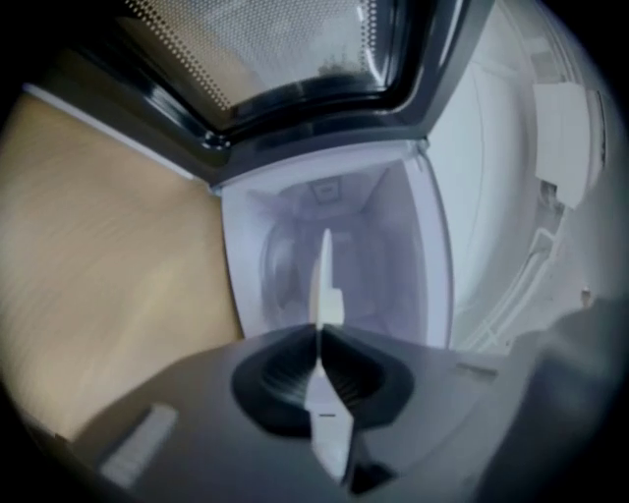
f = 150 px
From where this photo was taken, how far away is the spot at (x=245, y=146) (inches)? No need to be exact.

About 4 inches from the camera.

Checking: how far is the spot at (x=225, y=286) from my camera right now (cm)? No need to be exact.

The depth is 16 centimetres.

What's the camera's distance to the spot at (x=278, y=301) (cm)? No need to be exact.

Estimated at 17 centimetres.

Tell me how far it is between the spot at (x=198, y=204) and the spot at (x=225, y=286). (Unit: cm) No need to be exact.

Somewhere around 10 centimetres.

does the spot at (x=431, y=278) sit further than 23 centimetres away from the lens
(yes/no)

No

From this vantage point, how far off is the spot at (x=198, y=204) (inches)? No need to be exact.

It's roughly 5 inches from the lens.

